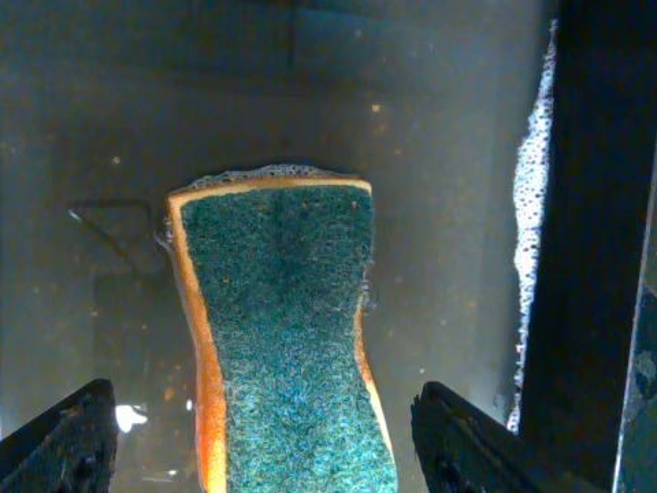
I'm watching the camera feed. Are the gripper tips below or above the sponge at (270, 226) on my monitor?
below

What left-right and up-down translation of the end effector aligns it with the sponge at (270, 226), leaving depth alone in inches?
0.1 inches to the right and 1.1 inches up

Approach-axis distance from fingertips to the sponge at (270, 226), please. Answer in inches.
~1.3 inches

